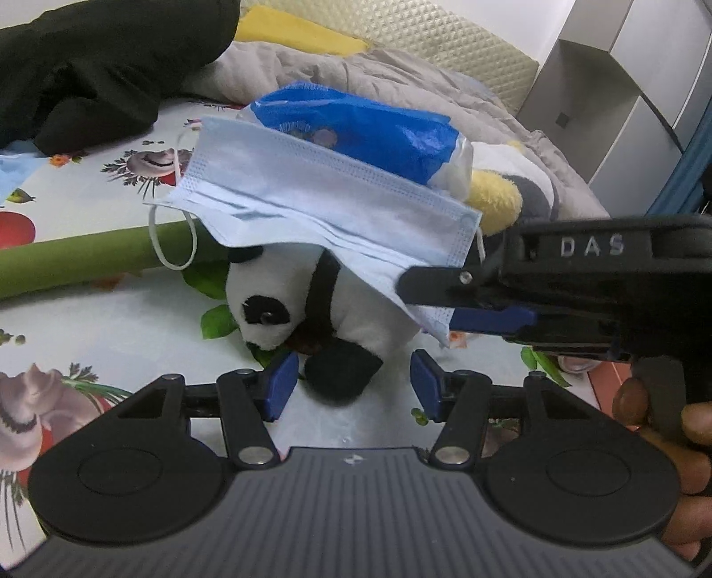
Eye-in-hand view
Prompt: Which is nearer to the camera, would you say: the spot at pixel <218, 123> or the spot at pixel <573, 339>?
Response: the spot at pixel <573, 339>

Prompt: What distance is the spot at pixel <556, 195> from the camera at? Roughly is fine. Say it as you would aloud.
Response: thirty-eight centimetres

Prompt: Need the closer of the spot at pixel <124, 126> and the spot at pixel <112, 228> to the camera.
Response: the spot at pixel <112, 228>

